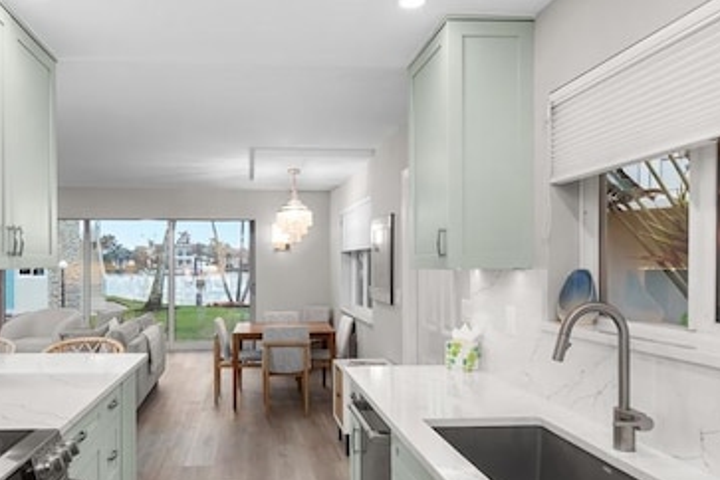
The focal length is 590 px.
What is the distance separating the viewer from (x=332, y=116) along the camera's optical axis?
4.41m

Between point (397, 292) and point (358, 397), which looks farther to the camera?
point (397, 292)

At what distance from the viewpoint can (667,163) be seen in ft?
6.33

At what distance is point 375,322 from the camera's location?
5.84 meters

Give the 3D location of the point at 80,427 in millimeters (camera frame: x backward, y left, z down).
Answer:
(-1984, 1019, 681)

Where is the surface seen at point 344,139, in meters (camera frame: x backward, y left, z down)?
(-5.26, 0.17, -0.87)

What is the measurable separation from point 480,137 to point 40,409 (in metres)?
1.98

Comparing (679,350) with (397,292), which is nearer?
(679,350)

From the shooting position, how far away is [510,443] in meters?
1.99

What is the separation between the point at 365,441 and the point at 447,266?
805 millimetres

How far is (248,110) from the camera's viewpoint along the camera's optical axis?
419 cm

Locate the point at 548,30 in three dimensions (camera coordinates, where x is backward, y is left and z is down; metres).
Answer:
(-2.44, -0.71, -0.80)

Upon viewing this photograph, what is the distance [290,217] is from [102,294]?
3852 millimetres

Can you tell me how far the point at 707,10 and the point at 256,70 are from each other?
2251 millimetres

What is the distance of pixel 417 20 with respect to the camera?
2.56 metres

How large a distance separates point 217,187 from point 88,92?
468cm

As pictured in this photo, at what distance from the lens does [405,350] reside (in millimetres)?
4691

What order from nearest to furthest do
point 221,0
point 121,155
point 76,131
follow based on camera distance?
point 221,0 → point 76,131 → point 121,155

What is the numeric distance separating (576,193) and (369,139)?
10.1 feet

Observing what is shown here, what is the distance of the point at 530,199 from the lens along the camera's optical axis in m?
2.49

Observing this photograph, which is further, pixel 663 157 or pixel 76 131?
pixel 76 131

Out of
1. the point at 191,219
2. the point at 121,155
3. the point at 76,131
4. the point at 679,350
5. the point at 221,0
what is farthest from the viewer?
the point at 191,219

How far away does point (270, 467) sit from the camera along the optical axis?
3.97 metres
